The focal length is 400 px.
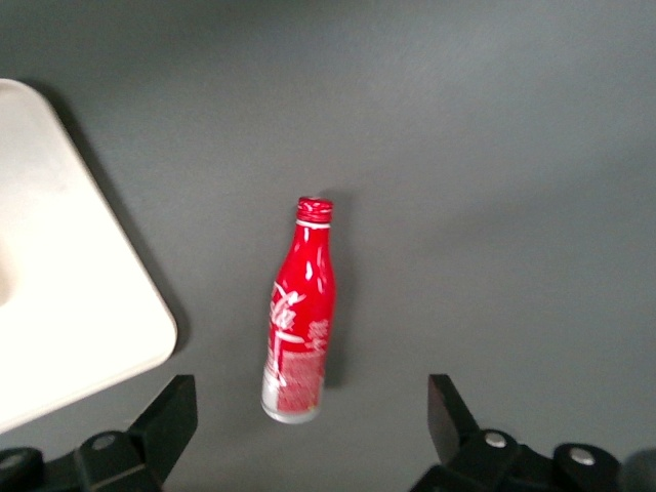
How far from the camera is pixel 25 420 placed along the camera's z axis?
0.378 m

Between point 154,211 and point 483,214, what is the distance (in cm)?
28.3

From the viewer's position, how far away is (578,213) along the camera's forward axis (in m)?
0.338

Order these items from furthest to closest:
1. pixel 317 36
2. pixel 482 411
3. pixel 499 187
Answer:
1. pixel 482 411
2. pixel 499 187
3. pixel 317 36

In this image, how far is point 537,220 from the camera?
33.9cm

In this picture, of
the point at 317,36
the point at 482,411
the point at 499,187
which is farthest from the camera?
the point at 482,411

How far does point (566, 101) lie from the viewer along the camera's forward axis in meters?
0.318

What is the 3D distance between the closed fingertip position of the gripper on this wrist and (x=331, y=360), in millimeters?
218

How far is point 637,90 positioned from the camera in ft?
1.039

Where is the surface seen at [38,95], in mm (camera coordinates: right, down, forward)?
(-239, -122, 317)

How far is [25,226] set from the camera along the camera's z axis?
0.340 metres

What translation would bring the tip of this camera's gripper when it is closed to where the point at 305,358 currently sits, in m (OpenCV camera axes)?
(-0.011, 0.034, 0.155)

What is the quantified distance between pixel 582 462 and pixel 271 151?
11.58 inches

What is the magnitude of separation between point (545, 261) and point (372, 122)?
0.195 meters

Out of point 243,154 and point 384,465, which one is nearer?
point 243,154

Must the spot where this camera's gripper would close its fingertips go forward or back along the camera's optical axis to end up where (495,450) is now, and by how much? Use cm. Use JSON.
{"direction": "back", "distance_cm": 6.5}

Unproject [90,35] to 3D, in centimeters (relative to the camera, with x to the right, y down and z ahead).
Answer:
(-19.2, -16.8, 31.0)

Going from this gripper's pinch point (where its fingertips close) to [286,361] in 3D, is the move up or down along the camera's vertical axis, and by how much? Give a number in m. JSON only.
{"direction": "down", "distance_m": 0.037}

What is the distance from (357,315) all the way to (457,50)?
235 millimetres

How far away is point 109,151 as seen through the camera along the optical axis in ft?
1.076

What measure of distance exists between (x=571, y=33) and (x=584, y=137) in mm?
82

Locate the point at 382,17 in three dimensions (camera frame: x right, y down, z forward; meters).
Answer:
(0.039, -0.179, 0.306)

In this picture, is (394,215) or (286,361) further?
(394,215)

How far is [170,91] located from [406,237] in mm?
230

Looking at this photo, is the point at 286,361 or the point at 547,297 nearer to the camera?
the point at 286,361

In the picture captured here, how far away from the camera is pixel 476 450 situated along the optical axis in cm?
9.1

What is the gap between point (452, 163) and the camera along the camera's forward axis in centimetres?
33.0
